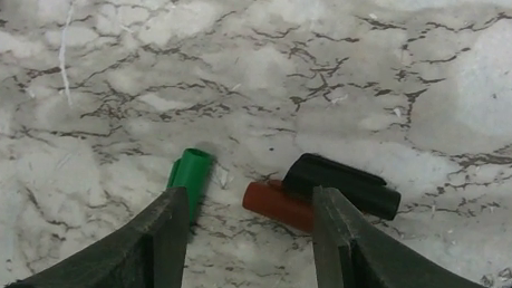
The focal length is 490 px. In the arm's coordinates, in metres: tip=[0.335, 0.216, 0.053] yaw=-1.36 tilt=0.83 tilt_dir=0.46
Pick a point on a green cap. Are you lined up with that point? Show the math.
Green cap: pixel (190, 173)
Going straight down, the gripper lands at: (278, 178)
Gap right in the image ≈ -0.034 m
Gap up in the image ≈ 0.001 m
Image right, in the arm's axes = (cos(yaw), sin(yaw)) = (cos(-1.36), sin(-1.36)) = (0.209, -0.978)
Image up, in the arm's axes = (-sin(yaw), cos(yaw)) = (0.978, 0.209)
Move = gap right · image right + gap up · image up = -0.034 · (0.209, -0.978) + 0.001 · (0.978, 0.209) = (-0.006, 0.033) m
Goal = tip + move = (0.335, 0.216) + (-0.006, 0.033) = (0.329, 0.249) m
Length of the move = √((-0.006)² + 0.033²) = 0.034 m
Lined up (within 0.02 m)? 0.034 ≥ 0.02, so no
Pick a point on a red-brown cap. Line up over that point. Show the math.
Red-brown cap: pixel (274, 201)
Going straight down, the gripper lands at: (278, 178)
Gap right in the image ≈ -0.001 m
Gap up in the image ≈ -0.008 m
Image right, in the arm's axes = (cos(yaw), sin(yaw)) = (cos(-1.36), sin(-1.36)) = (0.209, -0.978)
Image up, in the arm's axes = (-sin(yaw), cos(yaw)) = (0.978, 0.209)
Move = gap right · image right + gap up · image up = -0.001 · (0.209, -0.978) + (-0.008) · (0.978, 0.209) = (-0.008, -0.001) m
Goal = tip + move = (0.335, 0.216) + (-0.008, -0.001) = (0.327, 0.215) m
Length of the move = √((-0.008)² + (-0.001)²) = 0.008 m
Lined up before moving (within 0.02 m)? 0.008 < 0.02, so yes
